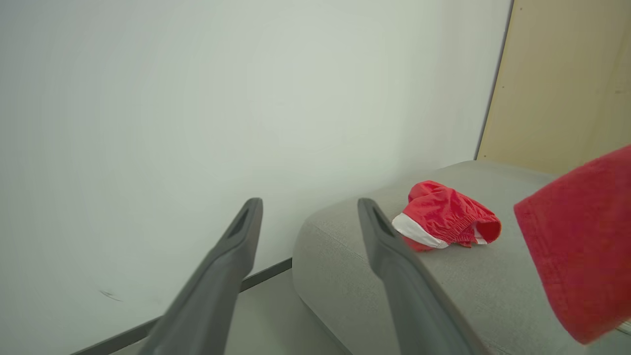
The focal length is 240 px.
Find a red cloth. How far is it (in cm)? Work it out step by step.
Location: (450, 216)
Endpoints: (439, 242), (464, 195)
Span in pixels = √((464 - 439)² + (242 - 195)²) = 53 px
Actual span ≈ 9.8 cm
Depth = focal length · actual span / span in pixels = 240 · 9.8 / 53 = 44.4 cm
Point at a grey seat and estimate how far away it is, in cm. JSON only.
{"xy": [485, 274], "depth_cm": 39.8}
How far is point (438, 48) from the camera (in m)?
1.13
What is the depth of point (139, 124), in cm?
52.6
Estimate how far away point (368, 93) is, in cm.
93.5
